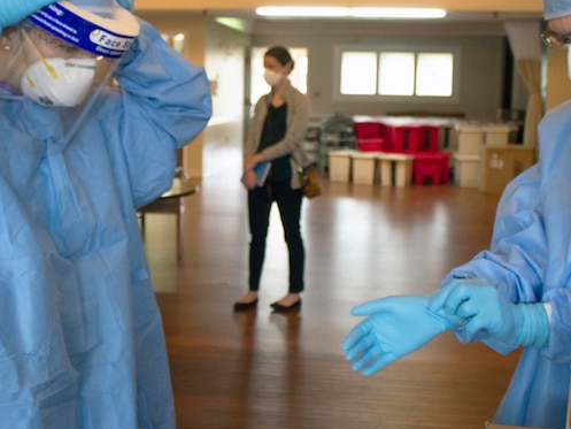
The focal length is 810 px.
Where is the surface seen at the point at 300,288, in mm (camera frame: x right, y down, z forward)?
(86, 431, 4757)

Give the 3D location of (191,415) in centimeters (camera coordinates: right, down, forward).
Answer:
(-37, 79, 319)

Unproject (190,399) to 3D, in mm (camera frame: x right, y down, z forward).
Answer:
(-395, 765, 3350)

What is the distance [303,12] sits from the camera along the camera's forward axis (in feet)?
33.5

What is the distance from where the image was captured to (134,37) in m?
1.44

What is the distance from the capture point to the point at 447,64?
13.8 meters

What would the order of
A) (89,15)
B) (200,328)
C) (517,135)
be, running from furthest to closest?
(517,135)
(200,328)
(89,15)

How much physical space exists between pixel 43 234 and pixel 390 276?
445cm

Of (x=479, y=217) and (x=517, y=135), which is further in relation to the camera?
(x=517, y=135)

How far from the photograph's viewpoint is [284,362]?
3.85 m

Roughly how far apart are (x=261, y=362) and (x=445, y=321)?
2.55m

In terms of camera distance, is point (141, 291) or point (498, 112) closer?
point (141, 291)

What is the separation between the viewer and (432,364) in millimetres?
3875

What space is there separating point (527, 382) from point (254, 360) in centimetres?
244

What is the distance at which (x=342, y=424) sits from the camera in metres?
3.16

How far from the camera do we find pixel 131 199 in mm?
1616

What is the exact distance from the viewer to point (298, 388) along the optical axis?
3543 mm

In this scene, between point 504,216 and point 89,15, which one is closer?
point 89,15

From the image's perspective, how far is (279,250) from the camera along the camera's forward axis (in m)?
6.51

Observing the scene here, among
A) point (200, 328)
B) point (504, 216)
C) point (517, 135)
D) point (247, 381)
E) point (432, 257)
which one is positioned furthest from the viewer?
point (517, 135)

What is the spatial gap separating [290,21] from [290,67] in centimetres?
923

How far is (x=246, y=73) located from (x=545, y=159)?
1256cm

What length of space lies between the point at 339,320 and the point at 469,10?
5992 millimetres
